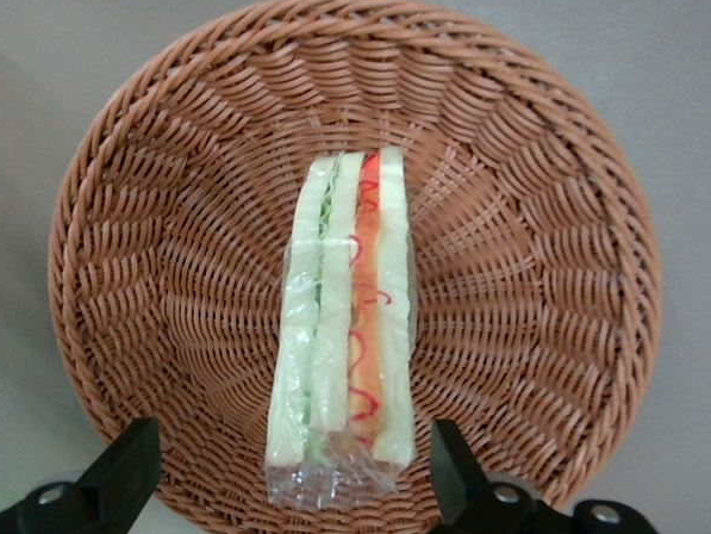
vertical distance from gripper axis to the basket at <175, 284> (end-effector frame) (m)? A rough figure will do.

up: 0.03 metres

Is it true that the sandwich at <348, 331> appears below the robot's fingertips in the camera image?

nope

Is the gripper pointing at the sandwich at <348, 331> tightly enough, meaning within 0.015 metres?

nope

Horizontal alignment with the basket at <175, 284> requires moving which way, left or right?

left

